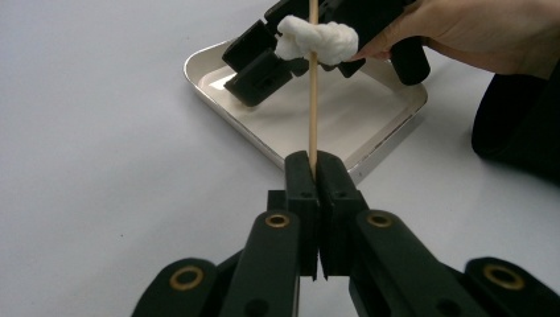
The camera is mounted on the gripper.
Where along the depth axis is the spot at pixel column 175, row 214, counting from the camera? Estimated at 6.0 inches.
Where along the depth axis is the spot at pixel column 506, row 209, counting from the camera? Estimated at 7.2 inches.
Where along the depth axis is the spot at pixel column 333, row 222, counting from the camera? Estimated at 2.9 inches.
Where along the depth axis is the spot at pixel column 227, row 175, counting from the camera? Estimated at 6.8 inches.
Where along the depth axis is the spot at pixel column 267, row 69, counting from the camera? Estimated at 7.0 inches.
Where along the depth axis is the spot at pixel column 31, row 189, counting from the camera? Estimated at 6.0 inches.
